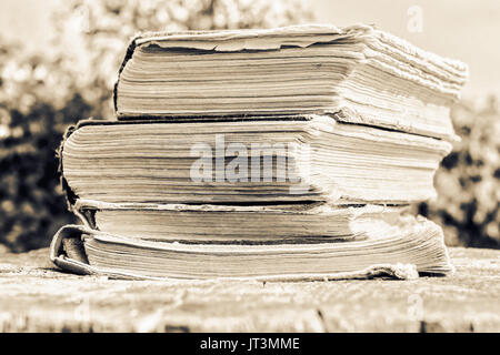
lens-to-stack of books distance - 0.428 meters
